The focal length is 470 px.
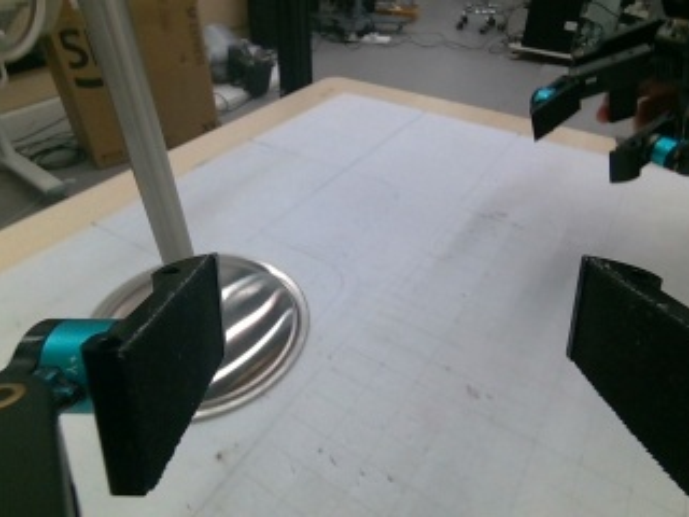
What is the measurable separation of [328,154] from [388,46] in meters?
3.02

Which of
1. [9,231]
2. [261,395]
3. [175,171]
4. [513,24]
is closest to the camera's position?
[261,395]

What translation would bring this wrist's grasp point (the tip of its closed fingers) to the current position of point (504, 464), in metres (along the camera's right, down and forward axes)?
(0.073, 0.101, 0.130)

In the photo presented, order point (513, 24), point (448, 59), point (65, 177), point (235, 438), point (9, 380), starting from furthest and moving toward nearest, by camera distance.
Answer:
point (513, 24) > point (448, 59) > point (65, 177) > point (235, 438) > point (9, 380)

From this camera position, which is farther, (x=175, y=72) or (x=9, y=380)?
(x=175, y=72)

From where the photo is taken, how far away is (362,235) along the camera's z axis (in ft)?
1.31

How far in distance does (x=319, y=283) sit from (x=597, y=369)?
0.27m

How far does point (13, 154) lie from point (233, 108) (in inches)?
37.52

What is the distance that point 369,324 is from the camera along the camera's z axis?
322 millimetres

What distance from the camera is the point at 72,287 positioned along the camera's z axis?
34.9cm

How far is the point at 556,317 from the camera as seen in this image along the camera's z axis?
12.83 inches

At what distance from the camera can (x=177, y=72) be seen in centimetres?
182.5

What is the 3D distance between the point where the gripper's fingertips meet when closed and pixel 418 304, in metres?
0.23

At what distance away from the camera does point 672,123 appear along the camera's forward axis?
0.26 meters

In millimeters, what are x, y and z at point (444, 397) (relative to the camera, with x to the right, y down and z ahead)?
(59, 82, 276)

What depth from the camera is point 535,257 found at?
379 millimetres

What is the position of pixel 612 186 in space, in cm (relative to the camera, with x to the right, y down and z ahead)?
(27.5, -7.4, 47.3)

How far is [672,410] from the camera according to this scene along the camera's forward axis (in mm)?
70

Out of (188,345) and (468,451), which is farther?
(468,451)

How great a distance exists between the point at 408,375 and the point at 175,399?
225 mm

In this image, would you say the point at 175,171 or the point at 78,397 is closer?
the point at 78,397

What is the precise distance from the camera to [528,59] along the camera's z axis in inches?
118.65

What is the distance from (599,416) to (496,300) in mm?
103

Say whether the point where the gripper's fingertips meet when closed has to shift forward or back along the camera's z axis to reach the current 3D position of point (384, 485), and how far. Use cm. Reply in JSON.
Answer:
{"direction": "forward", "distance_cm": 12.2}

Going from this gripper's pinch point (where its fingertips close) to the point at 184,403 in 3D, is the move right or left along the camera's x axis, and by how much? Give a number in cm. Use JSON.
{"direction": "left", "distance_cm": 3.9}

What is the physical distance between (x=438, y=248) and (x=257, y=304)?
156mm

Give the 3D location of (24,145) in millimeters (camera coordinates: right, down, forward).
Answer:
(-1340, -474, 1965)
